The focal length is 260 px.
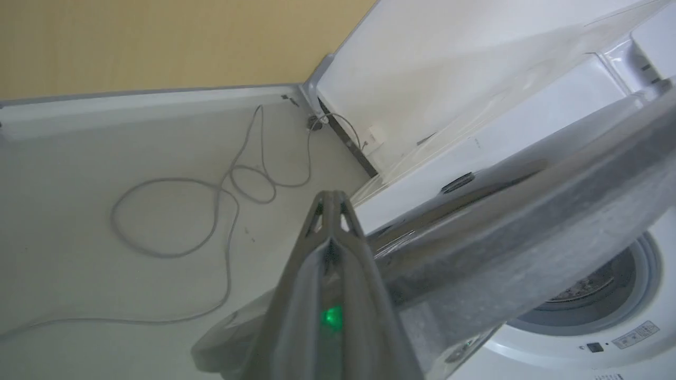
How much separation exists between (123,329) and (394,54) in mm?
1101

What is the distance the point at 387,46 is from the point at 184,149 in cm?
79.9

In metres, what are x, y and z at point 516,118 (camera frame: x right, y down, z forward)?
(0.301, -0.108, 0.422)

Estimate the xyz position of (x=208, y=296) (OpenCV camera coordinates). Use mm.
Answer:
(-280, 252, 561)

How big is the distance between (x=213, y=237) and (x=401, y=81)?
2.791 ft

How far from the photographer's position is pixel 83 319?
41.2 cm

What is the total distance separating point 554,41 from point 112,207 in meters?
1.226

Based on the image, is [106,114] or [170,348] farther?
[106,114]

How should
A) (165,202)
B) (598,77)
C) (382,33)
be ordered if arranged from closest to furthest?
(598,77)
(165,202)
(382,33)

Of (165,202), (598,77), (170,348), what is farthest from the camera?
(165,202)

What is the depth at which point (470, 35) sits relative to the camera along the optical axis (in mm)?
826

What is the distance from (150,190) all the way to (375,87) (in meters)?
0.862

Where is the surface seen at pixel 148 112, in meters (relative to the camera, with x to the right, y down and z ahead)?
(-0.511, -0.192, 0.687)

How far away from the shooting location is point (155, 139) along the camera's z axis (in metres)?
0.671

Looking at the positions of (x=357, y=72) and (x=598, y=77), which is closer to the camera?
(x=598, y=77)

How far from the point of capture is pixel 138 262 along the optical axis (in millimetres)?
513

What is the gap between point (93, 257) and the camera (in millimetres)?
470

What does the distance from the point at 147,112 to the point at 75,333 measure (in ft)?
1.751

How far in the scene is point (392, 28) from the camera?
3.098 ft

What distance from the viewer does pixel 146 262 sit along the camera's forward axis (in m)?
0.523

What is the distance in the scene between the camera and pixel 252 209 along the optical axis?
743 millimetres

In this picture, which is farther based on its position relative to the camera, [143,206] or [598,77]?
[143,206]

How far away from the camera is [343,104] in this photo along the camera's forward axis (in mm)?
1164
